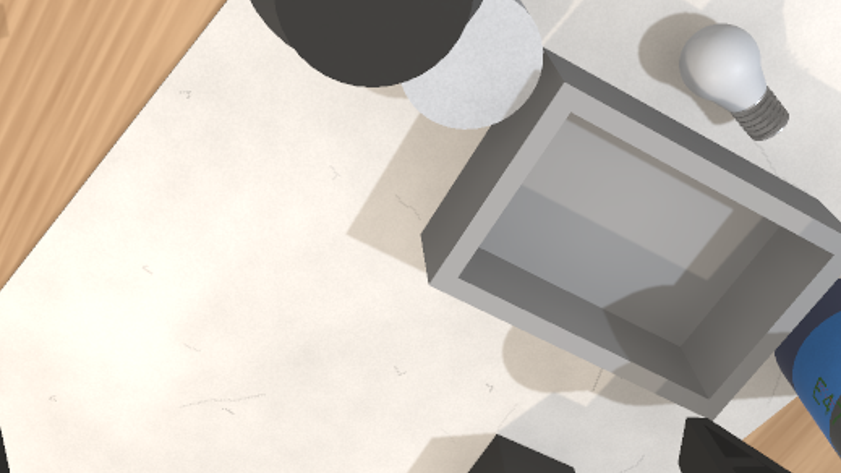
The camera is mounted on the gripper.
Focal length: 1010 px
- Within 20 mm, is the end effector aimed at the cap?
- no
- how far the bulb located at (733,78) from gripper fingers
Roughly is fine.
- 179 mm
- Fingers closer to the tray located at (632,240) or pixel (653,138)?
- pixel (653,138)
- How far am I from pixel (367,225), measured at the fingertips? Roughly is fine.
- 176 mm
